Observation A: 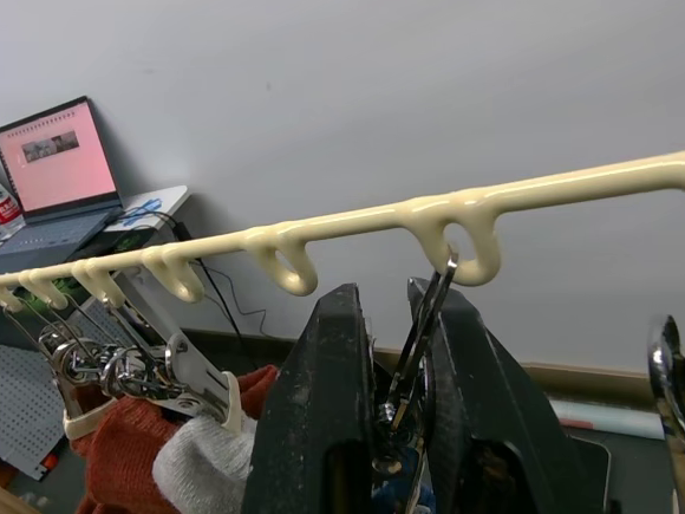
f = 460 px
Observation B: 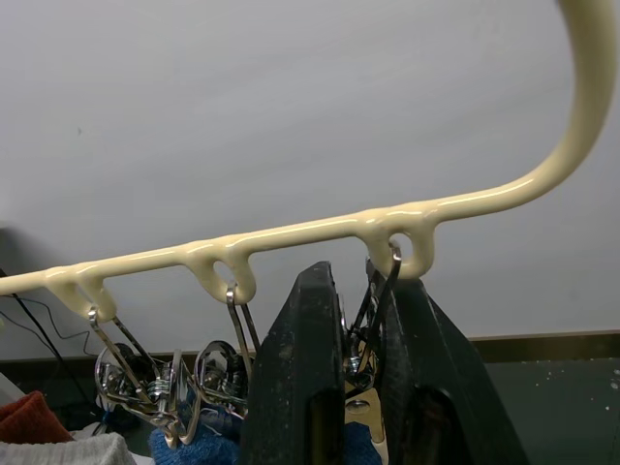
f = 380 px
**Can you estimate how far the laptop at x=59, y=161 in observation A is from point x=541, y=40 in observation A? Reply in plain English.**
Around 40.5 inches, point to point.

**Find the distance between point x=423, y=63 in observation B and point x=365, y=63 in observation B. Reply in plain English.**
3.7 inches

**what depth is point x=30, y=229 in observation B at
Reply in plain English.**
That's 34.2 inches.

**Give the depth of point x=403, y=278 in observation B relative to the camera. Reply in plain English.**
I'd say 3.2 inches.

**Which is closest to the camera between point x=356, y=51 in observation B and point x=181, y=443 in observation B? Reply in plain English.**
Point x=181, y=443 in observation B is in front.

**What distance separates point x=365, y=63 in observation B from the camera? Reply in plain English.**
Around 24.3 inches.

